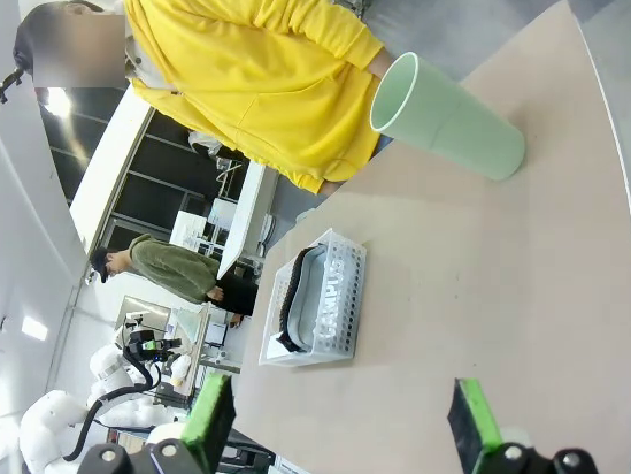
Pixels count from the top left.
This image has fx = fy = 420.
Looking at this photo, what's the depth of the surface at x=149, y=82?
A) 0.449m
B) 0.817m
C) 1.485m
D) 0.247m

B

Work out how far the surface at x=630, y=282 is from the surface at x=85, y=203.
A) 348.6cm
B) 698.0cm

B

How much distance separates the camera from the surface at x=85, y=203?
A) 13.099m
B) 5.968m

B

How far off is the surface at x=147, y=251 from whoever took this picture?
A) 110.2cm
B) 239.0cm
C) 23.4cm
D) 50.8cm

B

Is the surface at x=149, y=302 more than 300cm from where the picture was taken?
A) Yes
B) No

A

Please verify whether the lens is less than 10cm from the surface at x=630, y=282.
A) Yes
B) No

B

